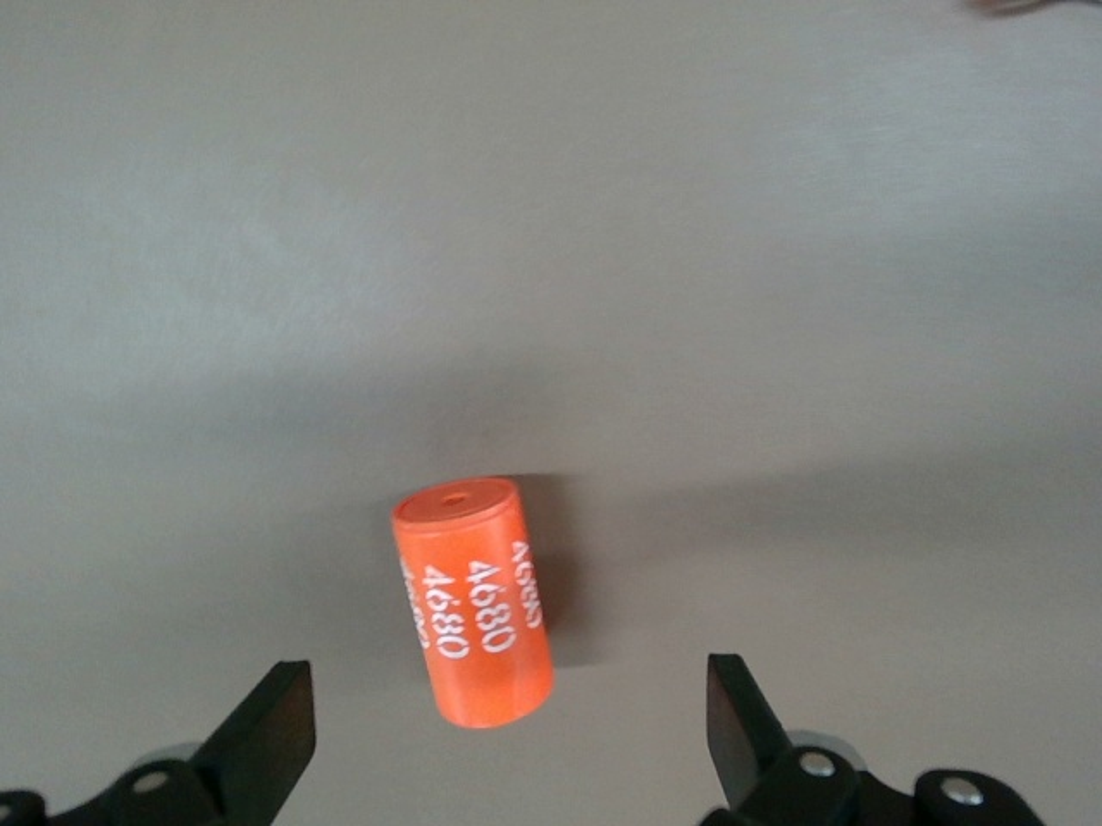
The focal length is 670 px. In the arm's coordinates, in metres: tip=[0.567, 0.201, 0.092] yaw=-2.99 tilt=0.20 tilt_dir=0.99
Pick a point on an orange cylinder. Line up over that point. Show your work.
Orange cylinder: at (476, 601)
Spot straight below the gripper: (564, 518)
Gap right in the picture ≈ -0.024 m
Gap up in the picture ≈ -0.012 m
Picture right, in the arm's axes = (cos(yaw), sin(yaw)) = (cos(-2.99), sin(-2.99)) = (-0.989, -0.151)
Picture up, in the arm's axes = (-sin(yaw), cos(yaw)) = (0.151, -0.989)
Move = gap right × picture right + gap up × picture up = -0.024 × (-0.989, -0.151) + (-0.012) × (0.151, -0.989) = (0.022, 0.015) m
Goal = tip + move = (0.567, 0.201) + (0.022, 0.015) = (0.589, 0.216) m
Distance to move = √(0.022² + 0.015²) = 0.027 m
Lined up before moving (within 0.02 m)? 0.027 ≥ 0.02, so no
